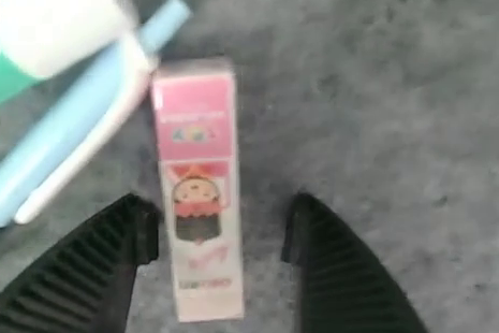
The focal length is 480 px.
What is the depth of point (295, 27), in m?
0.111
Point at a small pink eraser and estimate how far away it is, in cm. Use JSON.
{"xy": [193, 91], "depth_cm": 10.1}
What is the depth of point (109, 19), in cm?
9.3
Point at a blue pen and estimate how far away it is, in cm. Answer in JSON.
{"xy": [59, 145], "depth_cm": 10.7}
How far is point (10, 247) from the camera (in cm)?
12.7
